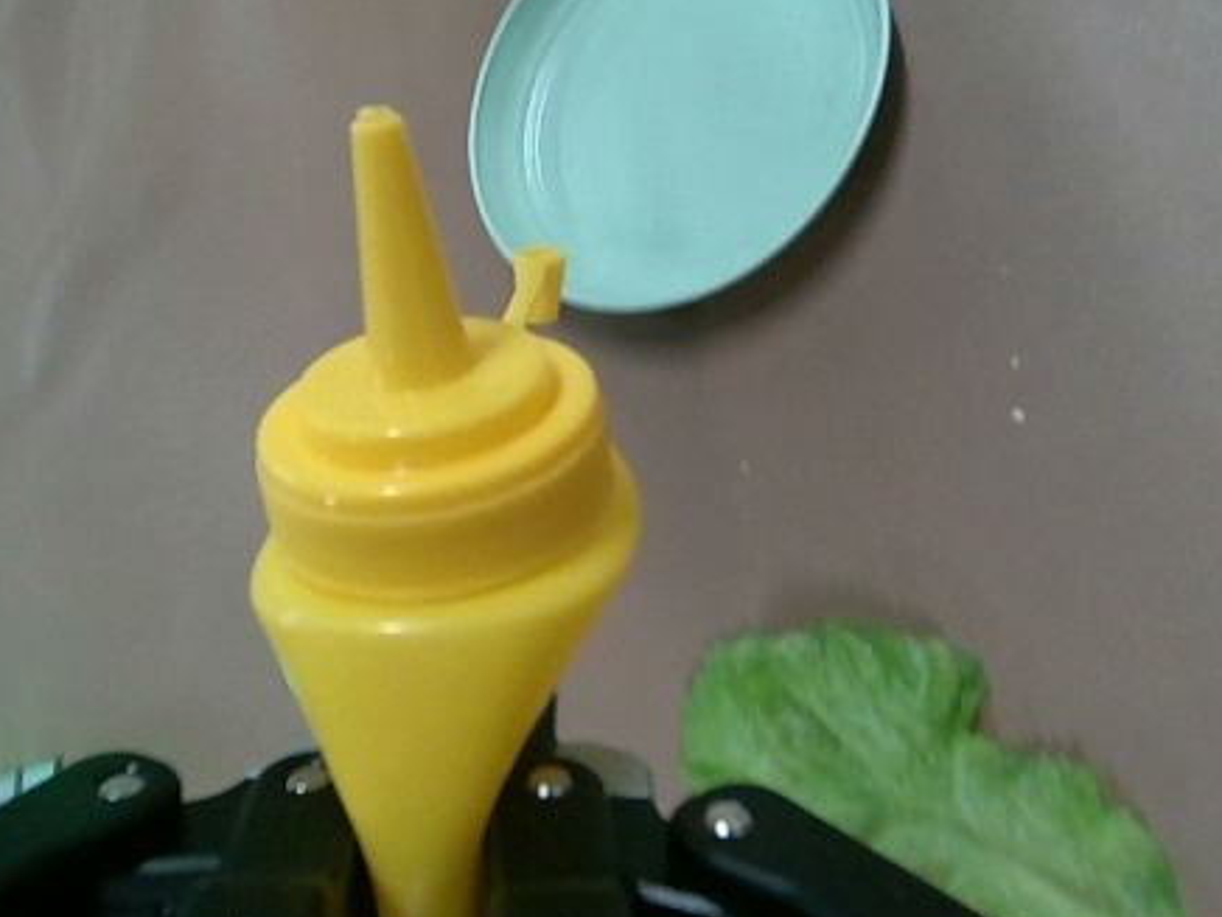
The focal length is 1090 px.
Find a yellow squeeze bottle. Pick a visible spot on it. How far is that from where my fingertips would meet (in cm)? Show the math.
Where the fingertips would meet: at (493, 703), depth ≈ 16.4 cm
Yellow squeeze bottle: at (449, 492), depth ≈ 10.9 cm
Forward = object depth - fingertip depth = 10.9 - 16.4 = -5.5 cm
Right of the fingertips ≈ -0.1 cm
Down from the fingertips ≈ -4.1 cm
Distance = sqrt(forward^2 + right^2 + down^2) = sqrt((-5.5)^2 + (-0.1)^2 + (-4.1)^2) = 6.9 cm
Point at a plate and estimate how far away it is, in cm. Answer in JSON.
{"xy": [679, 85], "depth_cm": 47.1}
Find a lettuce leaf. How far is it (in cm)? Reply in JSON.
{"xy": [847, 722], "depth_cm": 35.1}
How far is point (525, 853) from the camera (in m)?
0.104
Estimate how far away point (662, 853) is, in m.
0.110
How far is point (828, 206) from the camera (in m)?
0.422
